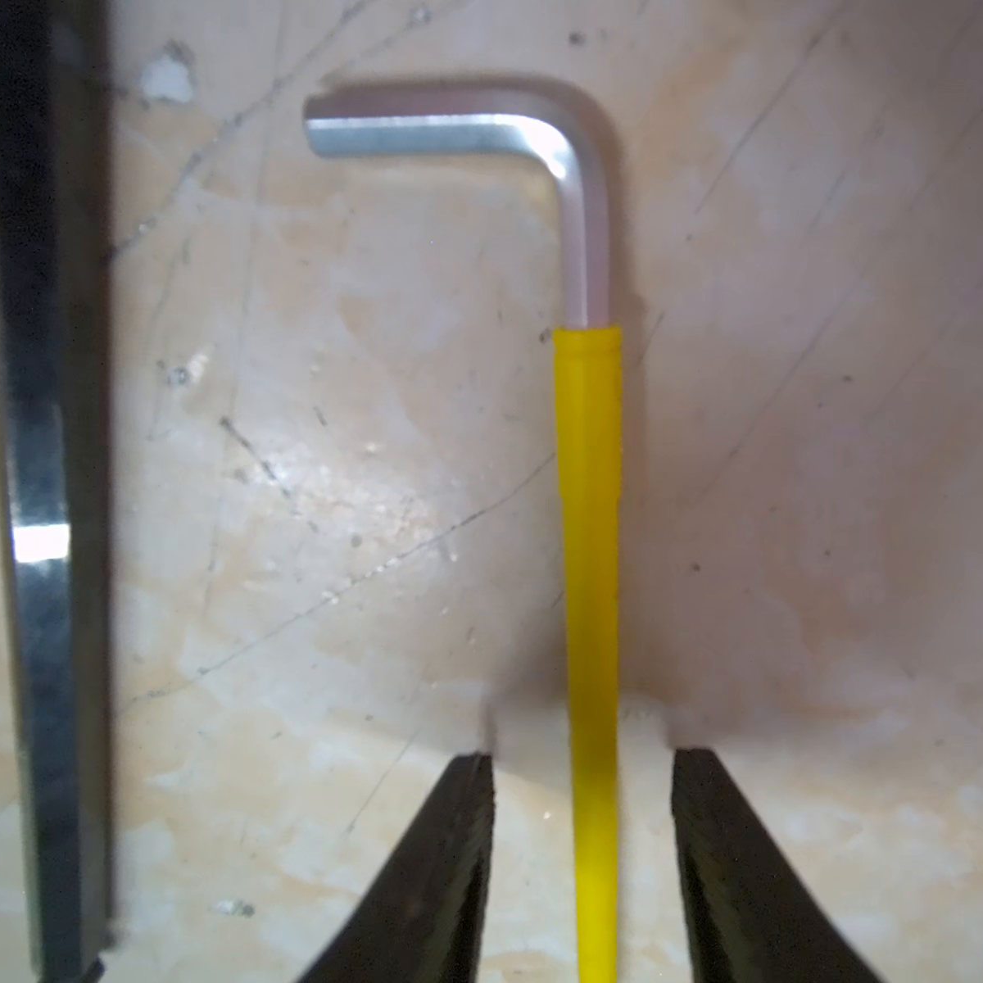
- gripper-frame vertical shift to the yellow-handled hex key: 9.6 cm up
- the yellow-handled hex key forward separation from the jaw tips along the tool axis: 1.9 cm
